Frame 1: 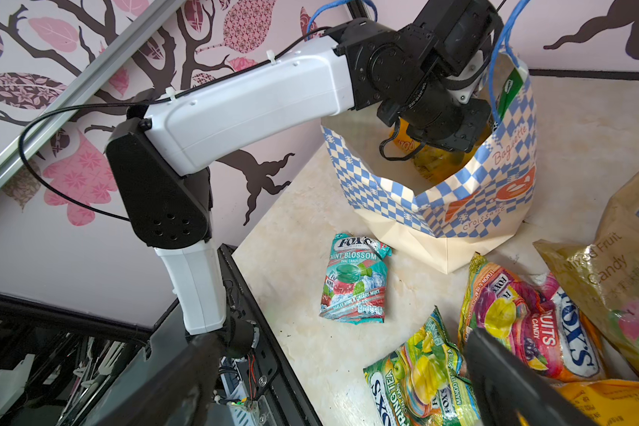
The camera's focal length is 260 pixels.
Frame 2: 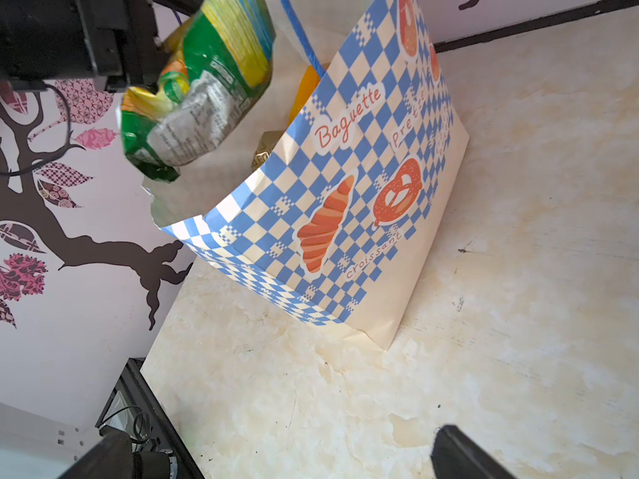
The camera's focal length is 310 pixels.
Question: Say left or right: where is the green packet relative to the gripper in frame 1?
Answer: right

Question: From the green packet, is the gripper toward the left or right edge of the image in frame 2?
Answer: right

